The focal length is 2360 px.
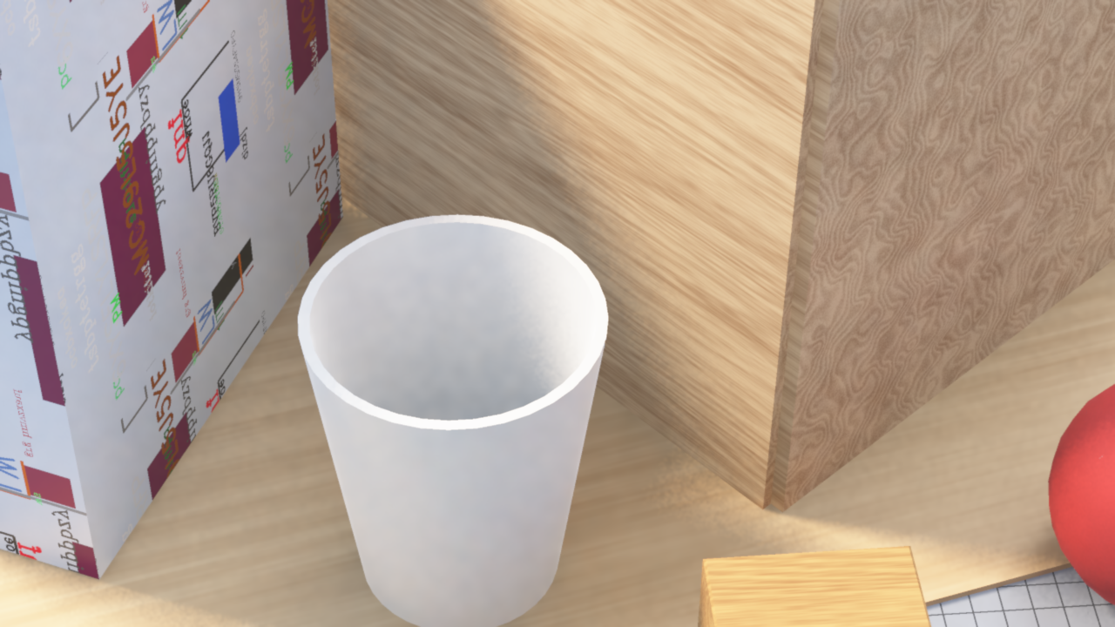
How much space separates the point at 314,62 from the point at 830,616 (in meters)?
0.249

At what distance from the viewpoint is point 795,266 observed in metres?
0.629

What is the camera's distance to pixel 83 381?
2.060 feet

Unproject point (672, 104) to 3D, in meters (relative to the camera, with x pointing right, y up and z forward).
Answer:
(0.031, 0.056, 0.628)

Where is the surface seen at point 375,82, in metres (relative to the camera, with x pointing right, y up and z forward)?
(-0.057, 0.073, 0.739)

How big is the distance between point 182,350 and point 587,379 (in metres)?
0.144

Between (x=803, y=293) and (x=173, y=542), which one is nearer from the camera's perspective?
(x=803, y=293)

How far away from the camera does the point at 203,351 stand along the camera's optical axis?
0.700m

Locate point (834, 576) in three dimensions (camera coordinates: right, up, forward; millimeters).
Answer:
(71, -67, 602)

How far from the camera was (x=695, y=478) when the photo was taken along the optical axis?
0.701 metres

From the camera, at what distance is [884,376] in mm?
693

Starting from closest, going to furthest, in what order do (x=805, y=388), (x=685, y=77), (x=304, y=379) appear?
1. (x=685, y=77)
2. (x=805, y=388)
3. (x=304, y=379)

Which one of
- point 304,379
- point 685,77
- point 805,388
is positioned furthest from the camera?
point 304,379

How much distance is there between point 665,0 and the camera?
0.609 metres

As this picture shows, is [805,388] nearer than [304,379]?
Yes

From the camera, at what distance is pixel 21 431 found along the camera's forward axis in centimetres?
63.6

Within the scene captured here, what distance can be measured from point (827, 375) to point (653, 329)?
5.5cm

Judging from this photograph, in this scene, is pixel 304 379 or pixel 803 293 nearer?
pixel 803 293

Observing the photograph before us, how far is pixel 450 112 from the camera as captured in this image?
714 mm

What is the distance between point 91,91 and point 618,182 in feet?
0.507

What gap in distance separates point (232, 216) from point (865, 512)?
0.675 ft

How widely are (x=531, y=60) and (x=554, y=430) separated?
12.1 centimetres

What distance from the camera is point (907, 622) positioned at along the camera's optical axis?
1.939ft
